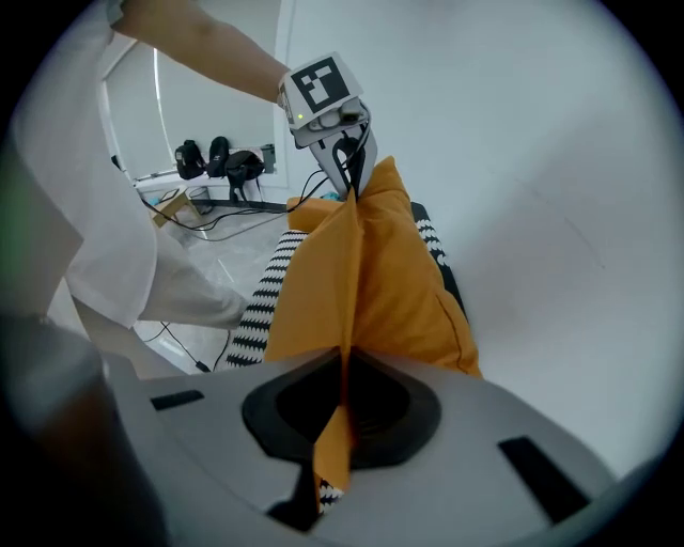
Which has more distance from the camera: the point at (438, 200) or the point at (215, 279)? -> point at (215, 279)
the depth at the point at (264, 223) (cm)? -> 148.5
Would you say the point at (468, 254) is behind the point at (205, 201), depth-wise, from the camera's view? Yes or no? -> no
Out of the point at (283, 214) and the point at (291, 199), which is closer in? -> point at (291, 199)
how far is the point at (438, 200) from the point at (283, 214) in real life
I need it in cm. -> 146.5
